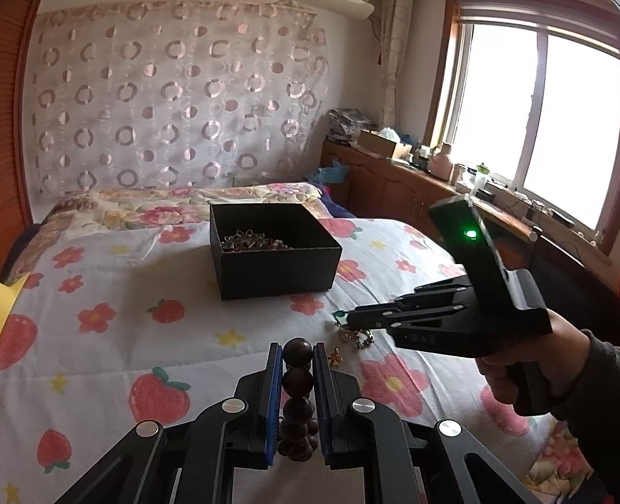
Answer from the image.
[INFO] the spot at pixel (440,183) distance from lens: 152.5 cm
[INFO] the spot at pixel (219,396) to the spot at pixel (442,257) straight line: 43.7 cm
[INFO] camera-to-spot at pixel (442,257) distance: 47.3 cm
